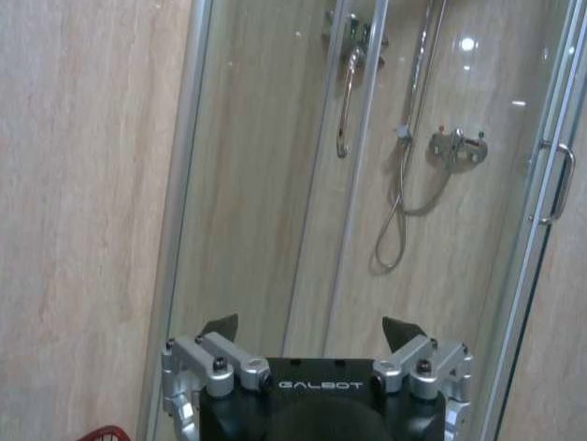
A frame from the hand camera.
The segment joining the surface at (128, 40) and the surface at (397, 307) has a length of 101.0 cm.
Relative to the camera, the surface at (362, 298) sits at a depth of 121.2 cm.
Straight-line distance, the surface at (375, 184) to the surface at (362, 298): 34.9 cm.
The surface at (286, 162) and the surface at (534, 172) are 71.4 cm apart.
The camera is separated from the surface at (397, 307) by 111.8 cm.
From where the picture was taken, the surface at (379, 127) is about 111.4 cm away.
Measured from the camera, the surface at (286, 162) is 63.5 cm away.
